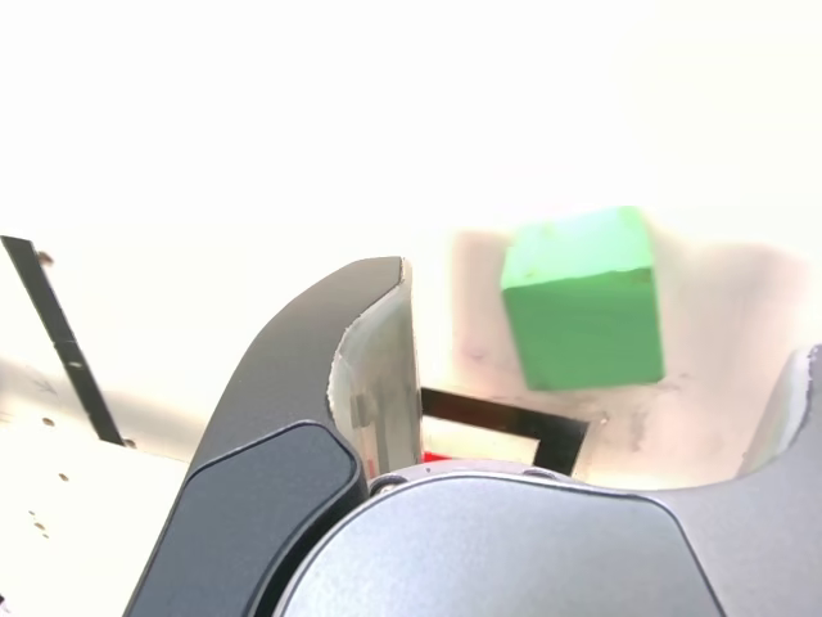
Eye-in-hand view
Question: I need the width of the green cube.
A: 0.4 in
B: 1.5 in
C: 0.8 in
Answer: B

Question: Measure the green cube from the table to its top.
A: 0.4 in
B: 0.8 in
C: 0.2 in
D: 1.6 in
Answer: D

